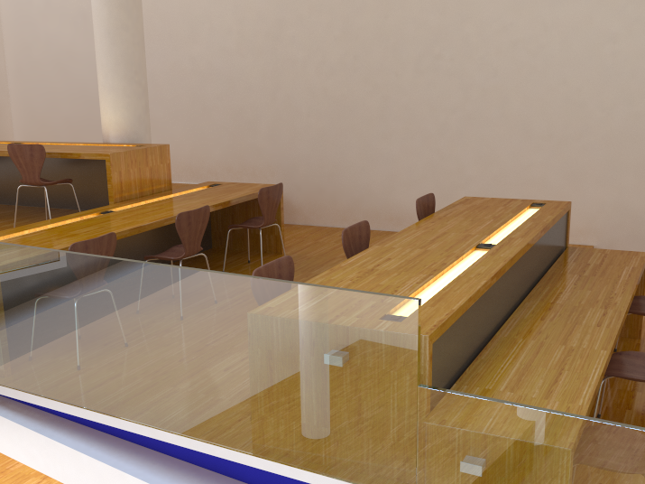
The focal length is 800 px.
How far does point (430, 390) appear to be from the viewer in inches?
111

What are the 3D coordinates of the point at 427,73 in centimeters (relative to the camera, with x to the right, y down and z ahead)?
(95, -153, 743)

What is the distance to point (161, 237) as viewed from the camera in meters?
6.55

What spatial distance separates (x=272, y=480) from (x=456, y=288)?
47.0 inches

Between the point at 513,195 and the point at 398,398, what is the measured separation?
4.75 metres

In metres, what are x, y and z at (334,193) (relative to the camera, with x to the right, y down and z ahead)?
(0.12, -0.48, 8.07)

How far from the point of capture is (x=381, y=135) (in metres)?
7.74

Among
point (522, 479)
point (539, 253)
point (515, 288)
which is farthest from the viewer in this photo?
point (539, 253)

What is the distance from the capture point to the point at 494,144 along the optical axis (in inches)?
287

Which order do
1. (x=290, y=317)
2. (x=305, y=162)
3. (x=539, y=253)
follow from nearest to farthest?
(x=290, y=317)
(x=539, y=253)
(x=305, y=162)

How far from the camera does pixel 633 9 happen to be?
6.62 meters

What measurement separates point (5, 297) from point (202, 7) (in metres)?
5.15

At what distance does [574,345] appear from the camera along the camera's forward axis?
3.72 m

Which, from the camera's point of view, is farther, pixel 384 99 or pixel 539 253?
pixel 384 99

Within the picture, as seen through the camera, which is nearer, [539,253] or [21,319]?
[21,319]

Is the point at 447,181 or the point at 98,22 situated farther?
the point at 447,181

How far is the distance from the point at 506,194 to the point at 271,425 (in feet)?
15.3

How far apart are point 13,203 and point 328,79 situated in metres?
3.25

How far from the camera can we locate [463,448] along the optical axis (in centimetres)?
280

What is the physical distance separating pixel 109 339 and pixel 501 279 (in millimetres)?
1898

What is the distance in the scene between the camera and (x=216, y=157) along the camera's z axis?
8581 millimetres

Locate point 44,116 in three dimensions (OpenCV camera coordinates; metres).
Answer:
(-3.33, -1.51, 9.51)

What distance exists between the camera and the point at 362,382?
296 cm
